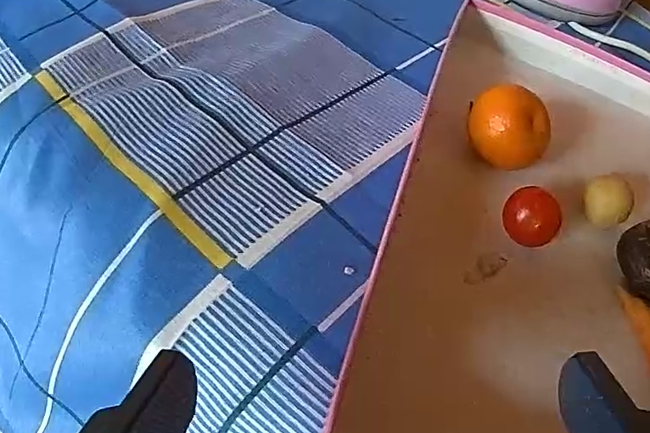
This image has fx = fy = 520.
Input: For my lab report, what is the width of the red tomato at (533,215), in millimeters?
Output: 26 millimeters
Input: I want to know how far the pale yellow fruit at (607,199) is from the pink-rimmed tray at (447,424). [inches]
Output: 5.2 inches
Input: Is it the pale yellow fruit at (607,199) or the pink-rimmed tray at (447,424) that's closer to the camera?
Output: the pink-rimmed tray
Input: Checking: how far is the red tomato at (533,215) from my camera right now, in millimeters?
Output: 207 millimeters
